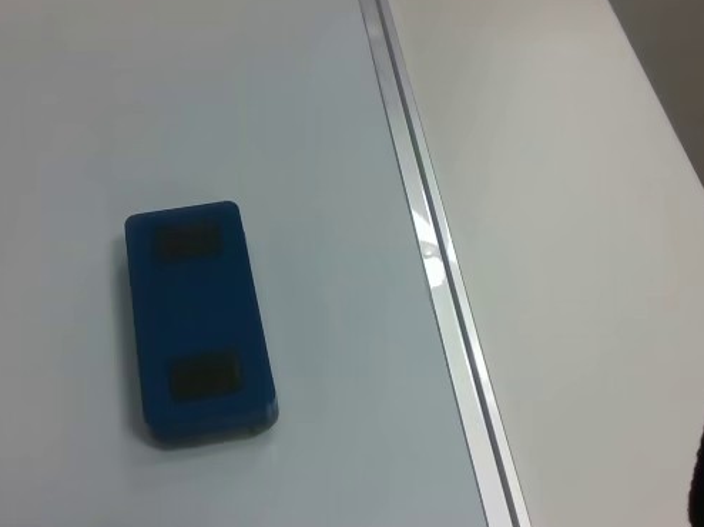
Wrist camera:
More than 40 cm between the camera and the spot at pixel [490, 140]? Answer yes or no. yes
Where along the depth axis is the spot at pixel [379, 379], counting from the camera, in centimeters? 39.1
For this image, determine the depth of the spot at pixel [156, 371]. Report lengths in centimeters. 36.3
